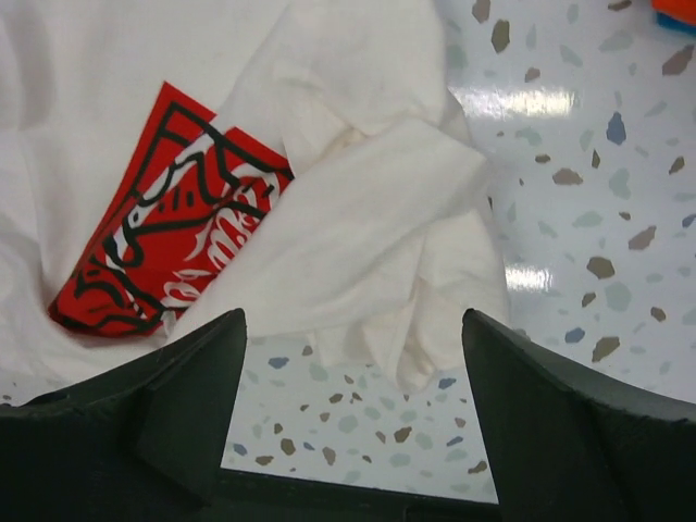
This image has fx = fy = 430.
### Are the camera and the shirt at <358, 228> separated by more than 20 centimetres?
yep

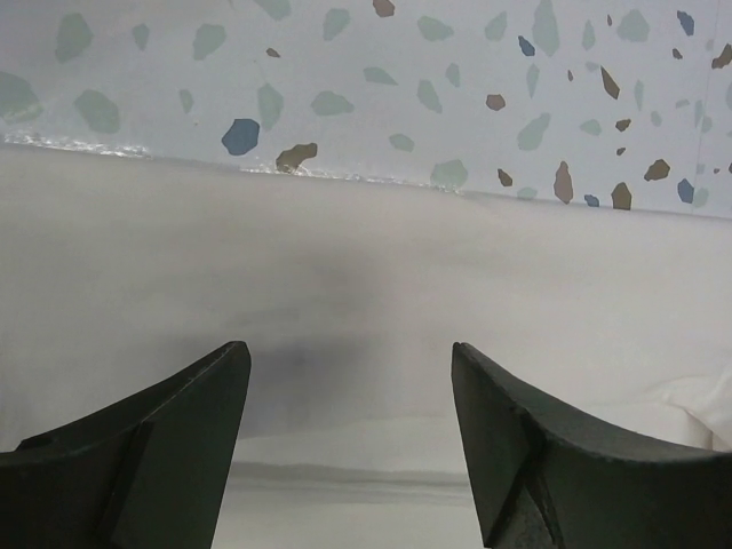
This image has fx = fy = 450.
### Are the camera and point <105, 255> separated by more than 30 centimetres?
nope

